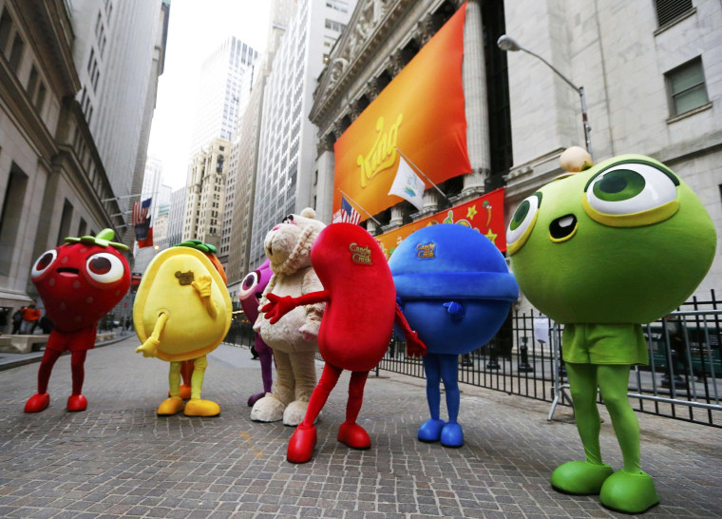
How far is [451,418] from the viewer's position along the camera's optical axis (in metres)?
3.75

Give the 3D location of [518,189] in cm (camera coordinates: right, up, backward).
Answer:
(597, 265, -1421)

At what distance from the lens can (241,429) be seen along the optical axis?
398cm

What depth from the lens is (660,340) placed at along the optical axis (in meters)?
6.93

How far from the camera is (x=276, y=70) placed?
6234 centimetres

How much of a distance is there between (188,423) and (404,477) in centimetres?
260

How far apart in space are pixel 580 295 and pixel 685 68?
42.8 ft

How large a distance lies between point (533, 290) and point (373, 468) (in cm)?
187

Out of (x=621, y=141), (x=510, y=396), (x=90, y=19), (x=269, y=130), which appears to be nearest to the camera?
(x=510, y=396)

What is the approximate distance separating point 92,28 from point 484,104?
2451 centimetres

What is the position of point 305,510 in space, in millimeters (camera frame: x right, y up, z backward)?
(-330, -1494, -2225)

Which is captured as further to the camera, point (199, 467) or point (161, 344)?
point (161, 344)

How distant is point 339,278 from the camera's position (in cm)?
317

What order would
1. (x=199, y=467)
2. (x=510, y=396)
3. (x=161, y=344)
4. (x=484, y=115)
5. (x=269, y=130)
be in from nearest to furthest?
(x=199, y=467) → (x=161, y=344) → (x=510, y=396) → (x=484, y=115) → (x=269, y=130)

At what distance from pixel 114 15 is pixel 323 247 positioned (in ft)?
124

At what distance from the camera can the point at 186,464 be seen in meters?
2.91

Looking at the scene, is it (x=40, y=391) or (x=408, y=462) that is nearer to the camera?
(x=408, y=462)

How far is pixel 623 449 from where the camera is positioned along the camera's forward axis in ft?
8.07

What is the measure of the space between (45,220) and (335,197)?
1719cm

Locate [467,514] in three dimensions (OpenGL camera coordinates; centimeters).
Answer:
(64, -154, -226)

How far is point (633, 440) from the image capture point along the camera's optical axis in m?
2.47

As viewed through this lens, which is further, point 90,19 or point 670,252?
point 90,19

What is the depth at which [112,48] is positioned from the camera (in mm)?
30500
